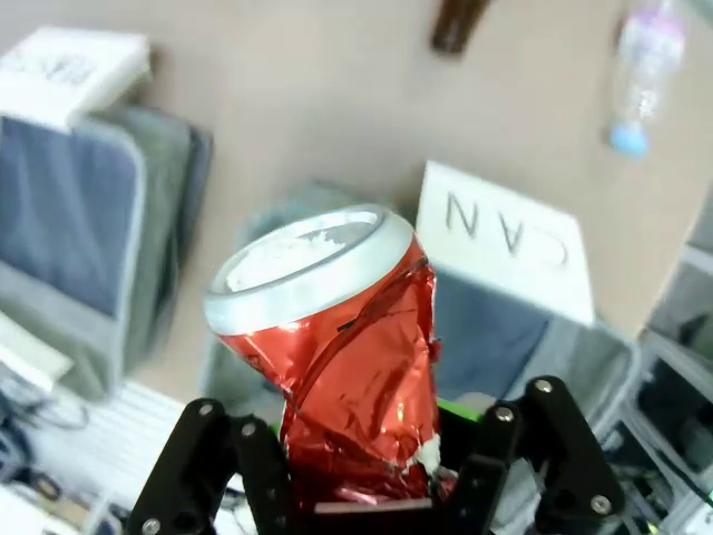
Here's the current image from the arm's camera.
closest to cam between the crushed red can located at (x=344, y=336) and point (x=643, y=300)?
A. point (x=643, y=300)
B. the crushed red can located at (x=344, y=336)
B.
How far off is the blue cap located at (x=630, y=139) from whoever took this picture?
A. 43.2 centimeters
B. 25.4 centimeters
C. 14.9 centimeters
B.
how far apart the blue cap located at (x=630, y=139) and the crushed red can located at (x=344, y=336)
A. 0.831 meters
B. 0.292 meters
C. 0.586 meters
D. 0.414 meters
B.
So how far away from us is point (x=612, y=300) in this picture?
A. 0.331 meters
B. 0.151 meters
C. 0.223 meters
A.
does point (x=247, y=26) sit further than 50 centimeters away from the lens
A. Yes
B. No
B.
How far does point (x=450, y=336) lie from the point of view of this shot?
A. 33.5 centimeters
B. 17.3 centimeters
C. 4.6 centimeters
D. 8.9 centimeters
A.
